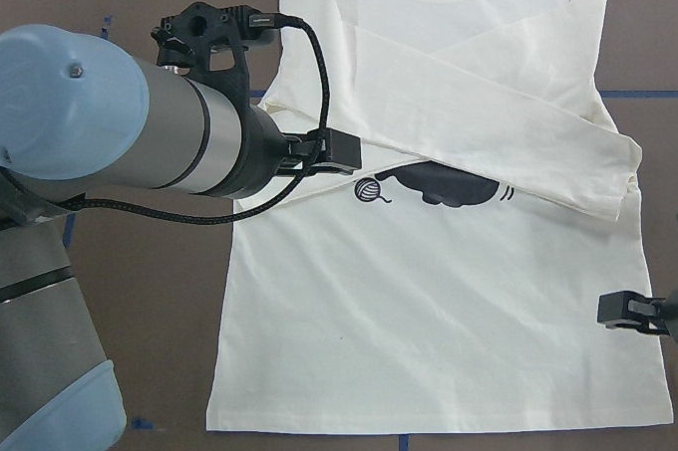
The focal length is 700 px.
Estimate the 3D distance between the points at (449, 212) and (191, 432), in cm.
37.6
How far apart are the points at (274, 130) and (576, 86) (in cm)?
49.1
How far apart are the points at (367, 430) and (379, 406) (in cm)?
2.8
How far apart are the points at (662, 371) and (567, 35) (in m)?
0.44
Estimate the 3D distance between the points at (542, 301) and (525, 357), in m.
0.07
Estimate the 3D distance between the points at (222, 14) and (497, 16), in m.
0.52
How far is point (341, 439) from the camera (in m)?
0.75
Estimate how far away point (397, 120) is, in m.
0.88
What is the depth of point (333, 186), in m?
0.85
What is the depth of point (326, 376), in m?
0.77
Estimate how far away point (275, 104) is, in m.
0.88
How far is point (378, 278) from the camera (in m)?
0.81
